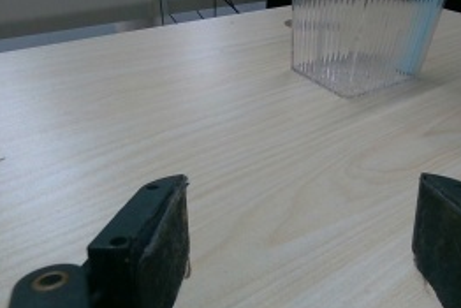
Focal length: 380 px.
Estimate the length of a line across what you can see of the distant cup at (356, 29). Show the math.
True span ≈ 12.2 cm
Endpoints: (292, 29), (433, 29)
Span in pixels = 433 - 292 = 141 px
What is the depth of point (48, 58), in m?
0.363
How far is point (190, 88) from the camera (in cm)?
32.4
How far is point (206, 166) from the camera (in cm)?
23.8
